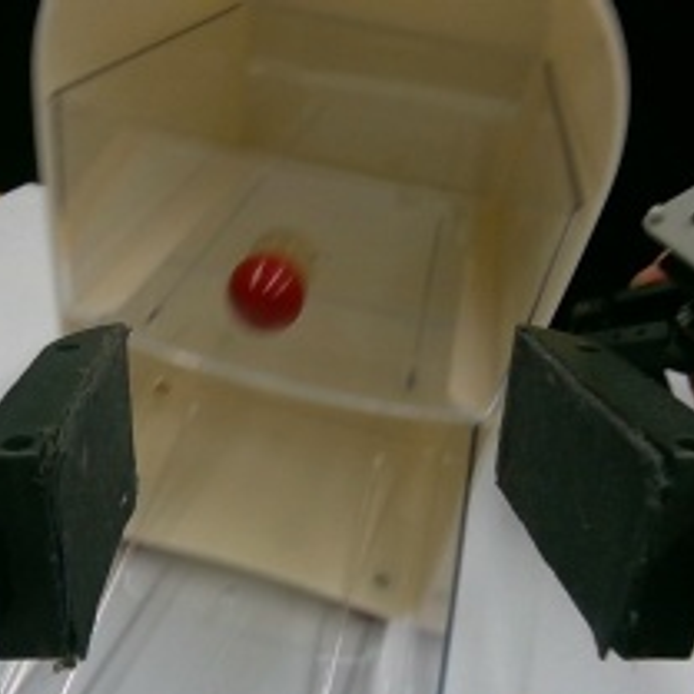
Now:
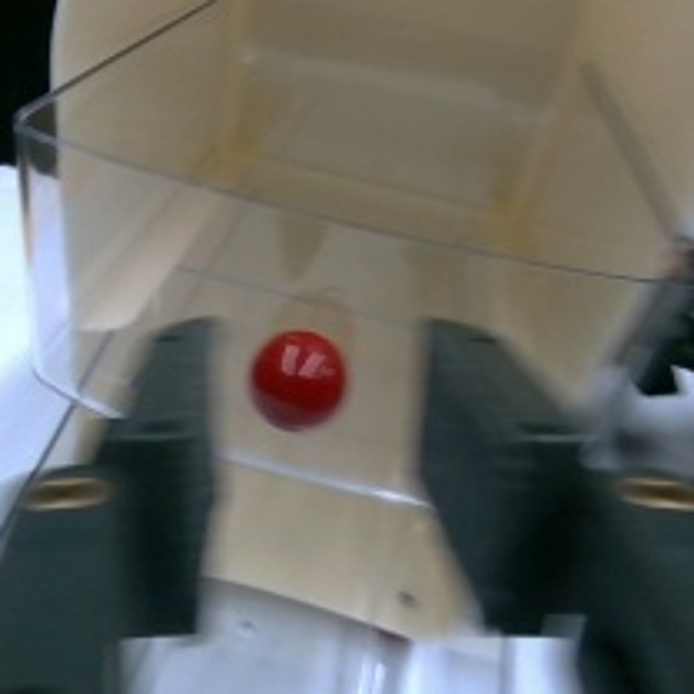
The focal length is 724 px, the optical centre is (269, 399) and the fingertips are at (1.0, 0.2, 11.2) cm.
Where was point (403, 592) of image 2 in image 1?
[379, 574]
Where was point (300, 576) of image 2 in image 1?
[277, 554]
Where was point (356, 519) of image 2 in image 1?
[340, 497]
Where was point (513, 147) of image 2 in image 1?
[490, 141]
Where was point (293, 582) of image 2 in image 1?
[271, 560]
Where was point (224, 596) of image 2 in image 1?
[197, 570]
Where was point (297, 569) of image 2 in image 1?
[274, 547]
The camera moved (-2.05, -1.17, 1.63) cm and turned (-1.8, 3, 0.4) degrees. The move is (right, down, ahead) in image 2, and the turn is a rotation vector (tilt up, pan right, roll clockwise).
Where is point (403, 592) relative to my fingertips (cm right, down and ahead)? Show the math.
Match in image 1: (379, 574)
Lens distortion: small
Corrected for the turn = (379, 574) rotated by (1.8, -3, -0.4) degrees = (341, 548)
Parallax in x = 341 - 403 = -62 px
Pixels from centre = 341 - 269 = 72 px
Depth = (focal length · move right - pixels from centre · move ahead) / parallax = (724 · (-2.05) - 72 · 1.63) / (-62) = (-1484.2 - 117.36) / (-62) = -1601.56 / (-62) = 25.8 cm
Right of the camera = (x - centre x) · depth / focal length = (403 - 269) · 25.8 / 724 = 4.8 cm
Down from the camera = (y - centre y) · depth / focal length = (592 - 399) · 25.8 / 724 = 6.9 cm
From the fingertips = (right, down, depth) - fingertips = (4.8, 6.9, 25.8) - (1.0, 0.2, 11.2) = (3.8, 6.7, 14.6) cm
If I closed now, would that point be between the fingertips? no
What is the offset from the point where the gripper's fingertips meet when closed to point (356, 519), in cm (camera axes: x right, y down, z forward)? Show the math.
Match in image 1: (340, 497)
Lens distortion: small
Corrected for the turn = (340, 497) rotated by (1.8, -3, -0.4) degrees = (302, 473)
Parallax in x = 302 - 356 = -54 px
Pixels from centre = 302 - 269 = 33 px
Depth = (focal length · move right - pixels from centre · move ahead) / parallax = (724 · (-2.05) - 33 · 1.63) / (-54) = (-1484.2 - 53.79) / (-54) = -1537.99 / (-54) = 28.5 cm
Right of the camera = (x - centre x) · depth / focal length = (356 - 269) · 28.5 / 724 = 3.4 cm
Down from the camera = (y - centre y) · depth / focal length = (519 - 399) · 28.5 / 724 = 4.7 cm
From the fingertips = (right, down, depth) - fingertips = (3.4, 4.7, 28.5) - (1.0, 0.2, 11.2) = (2.4, 4.5, 17.3) cm
If I closed now, would that point be between the fingertips? no
